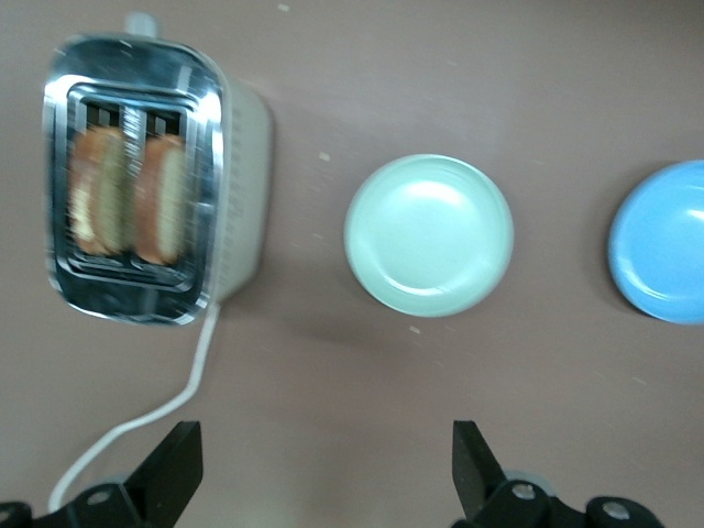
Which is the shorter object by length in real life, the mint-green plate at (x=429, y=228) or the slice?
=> The slice
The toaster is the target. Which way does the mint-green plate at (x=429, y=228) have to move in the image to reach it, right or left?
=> Left
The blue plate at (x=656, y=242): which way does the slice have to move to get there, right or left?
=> Right
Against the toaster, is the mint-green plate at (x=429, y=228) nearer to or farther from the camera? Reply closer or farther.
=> Farther
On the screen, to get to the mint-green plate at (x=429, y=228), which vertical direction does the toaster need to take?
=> Down
